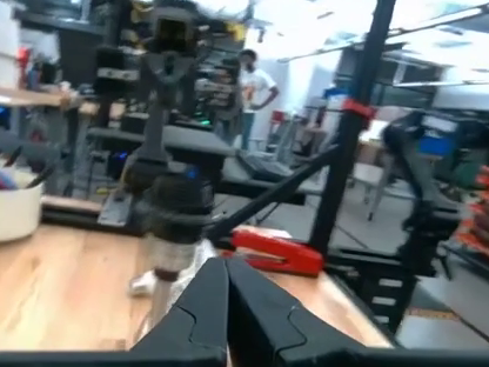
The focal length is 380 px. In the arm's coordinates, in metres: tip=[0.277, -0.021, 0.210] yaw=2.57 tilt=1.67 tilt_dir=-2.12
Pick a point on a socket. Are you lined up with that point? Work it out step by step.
Socket: pixel (179, 212)
Spot straight below the gripper: below the image
Gap right in the image ≈ -0.014 m
Gap up in the image ≈ 0.140 m
Image right, in the arm's axes = (cos(yaw), sin(yaw)) = (cos(2.57), sin(2.57)) = (-0.841, 0.541)
Image up, in the arm's axes = (-sin(yaw), cos(yaw)) = (-0.541, -0.841)
Move = gap right × image right + gap up × image up = -0.014 × (-0.841, 0.541) + 0.140 × (-0.541, -0.841) = (-0.064, -0.125) m
New position = tip + move = (0.277, -0.021) + (-0.064, -0.125) = (0.213, -0.146) m
Length of the move = √((-0.064)² + (-0.125)²) = 0.140 m
Lined up (within 0.02 m)? 0.140 ≥ 0.02, so no
